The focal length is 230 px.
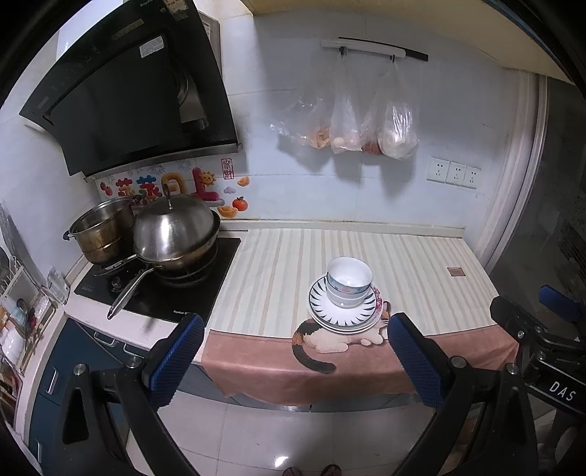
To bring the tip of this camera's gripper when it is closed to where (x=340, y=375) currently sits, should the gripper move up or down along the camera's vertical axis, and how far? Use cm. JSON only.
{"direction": "down", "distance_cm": 26.4}

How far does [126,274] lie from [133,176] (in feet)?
1.460

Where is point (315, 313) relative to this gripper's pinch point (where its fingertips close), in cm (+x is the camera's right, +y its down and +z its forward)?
(5.2, 12.8, 41.8)

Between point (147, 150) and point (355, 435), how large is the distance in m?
1.638

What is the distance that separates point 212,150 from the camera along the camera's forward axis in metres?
0.643

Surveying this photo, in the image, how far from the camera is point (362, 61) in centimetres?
49.1

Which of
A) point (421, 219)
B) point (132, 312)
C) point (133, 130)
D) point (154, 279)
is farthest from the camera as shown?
point (421, 219)

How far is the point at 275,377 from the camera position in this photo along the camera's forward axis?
48.1cm

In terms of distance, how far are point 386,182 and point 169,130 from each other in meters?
0.736

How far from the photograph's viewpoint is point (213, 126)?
58.7 cm

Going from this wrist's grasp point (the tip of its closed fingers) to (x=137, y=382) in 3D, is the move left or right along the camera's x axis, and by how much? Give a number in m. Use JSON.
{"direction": "left", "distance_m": 0.058}

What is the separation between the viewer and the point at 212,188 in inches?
32.84

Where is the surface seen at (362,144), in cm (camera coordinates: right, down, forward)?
(21.6, -33.2, 63.5)

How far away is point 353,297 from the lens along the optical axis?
53.0cm

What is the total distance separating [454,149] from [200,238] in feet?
3.118

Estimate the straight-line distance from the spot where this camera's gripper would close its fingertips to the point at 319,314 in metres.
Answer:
0.462

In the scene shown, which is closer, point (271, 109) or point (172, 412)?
point (271, 109)

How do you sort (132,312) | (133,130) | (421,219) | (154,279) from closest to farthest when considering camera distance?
1. (133,130)
2. (132,312)
3. (154,279)
4. (421,219)

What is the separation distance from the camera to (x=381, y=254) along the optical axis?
786 millimetres

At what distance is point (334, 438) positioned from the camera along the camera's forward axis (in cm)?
85.5

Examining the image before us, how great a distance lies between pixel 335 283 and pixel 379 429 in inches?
41.01

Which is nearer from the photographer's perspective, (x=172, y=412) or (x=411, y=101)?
(x=411, y=101)

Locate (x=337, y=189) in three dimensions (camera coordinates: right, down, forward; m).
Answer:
(0.158, -0.218, 0.804)

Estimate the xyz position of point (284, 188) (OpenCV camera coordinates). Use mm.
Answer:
(-40, -226, 816)

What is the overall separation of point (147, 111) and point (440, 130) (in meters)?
0.934

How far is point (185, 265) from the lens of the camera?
0.617m
